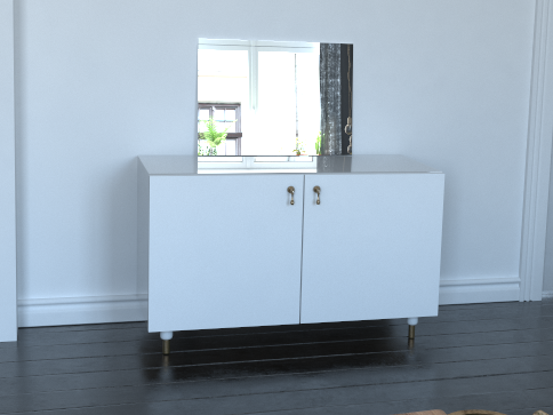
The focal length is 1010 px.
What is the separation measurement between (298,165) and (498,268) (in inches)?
153

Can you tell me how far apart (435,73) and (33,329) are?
210 centimetres

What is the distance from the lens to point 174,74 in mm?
4375

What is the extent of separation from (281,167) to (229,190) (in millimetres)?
4530

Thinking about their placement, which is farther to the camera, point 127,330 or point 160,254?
point 127,330

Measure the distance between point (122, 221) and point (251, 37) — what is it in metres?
0.97

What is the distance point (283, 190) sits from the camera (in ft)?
13.1

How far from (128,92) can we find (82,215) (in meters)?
0.56

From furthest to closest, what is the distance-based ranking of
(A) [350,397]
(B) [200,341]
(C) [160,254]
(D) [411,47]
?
1. (D) [411,47]
2. (B) [200,341]
3. (C) [160,254]
4. (A) [350,397]

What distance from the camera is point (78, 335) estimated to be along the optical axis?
14.2 feet

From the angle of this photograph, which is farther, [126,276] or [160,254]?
[126,276]

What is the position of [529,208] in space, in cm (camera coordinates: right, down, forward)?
(124, 1, 483)

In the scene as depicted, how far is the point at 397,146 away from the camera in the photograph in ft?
15.3

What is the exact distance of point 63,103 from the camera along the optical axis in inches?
169

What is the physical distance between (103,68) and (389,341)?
1668 mm

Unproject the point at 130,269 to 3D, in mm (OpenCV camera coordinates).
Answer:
(-629, 267, 4495)

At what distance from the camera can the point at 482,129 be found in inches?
186

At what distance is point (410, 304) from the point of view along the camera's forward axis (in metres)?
4.20

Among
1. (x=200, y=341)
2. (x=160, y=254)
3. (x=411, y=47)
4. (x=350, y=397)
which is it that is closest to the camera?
(x=350, y=397)

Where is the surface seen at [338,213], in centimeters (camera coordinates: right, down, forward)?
(25, 2, 406)

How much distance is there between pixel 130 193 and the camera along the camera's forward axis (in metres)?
4.43

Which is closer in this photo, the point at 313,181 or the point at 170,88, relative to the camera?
the point at 313,181

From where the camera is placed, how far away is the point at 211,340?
14.0ft
